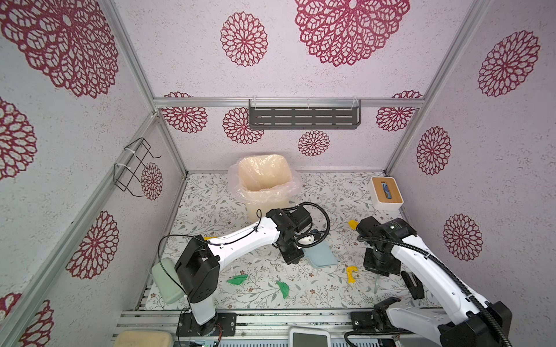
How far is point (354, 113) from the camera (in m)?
0.948
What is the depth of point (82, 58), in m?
0.615
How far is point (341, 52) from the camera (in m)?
0.813
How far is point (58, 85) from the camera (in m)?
0.548
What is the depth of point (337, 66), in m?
0.845
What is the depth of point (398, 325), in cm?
61.7
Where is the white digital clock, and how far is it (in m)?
(299, 336), 0.700 m
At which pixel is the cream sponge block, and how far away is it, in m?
(162, 338), 0.699 m
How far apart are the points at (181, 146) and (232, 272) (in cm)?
70.7
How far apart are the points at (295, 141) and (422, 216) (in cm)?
70.5
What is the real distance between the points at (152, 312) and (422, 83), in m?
1.405
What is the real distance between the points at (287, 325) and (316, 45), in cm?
102.3
